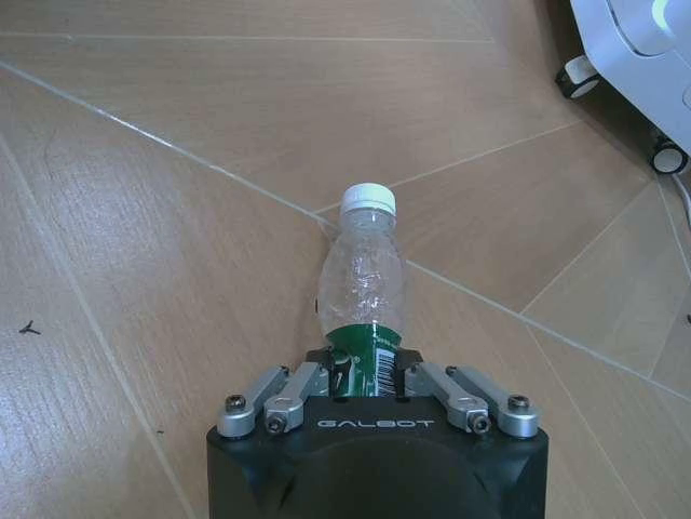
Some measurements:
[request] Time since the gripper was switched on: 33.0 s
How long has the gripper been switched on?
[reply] 33.0 s
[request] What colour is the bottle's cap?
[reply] White
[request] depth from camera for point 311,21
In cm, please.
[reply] It's 36 centimetres away.
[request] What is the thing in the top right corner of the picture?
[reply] It is a pale grey or white piece of equipment on small black caster wheels.
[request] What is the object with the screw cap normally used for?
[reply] It is normally used for holding a drink.
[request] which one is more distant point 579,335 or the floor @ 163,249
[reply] Point 579,335, it's more distant.
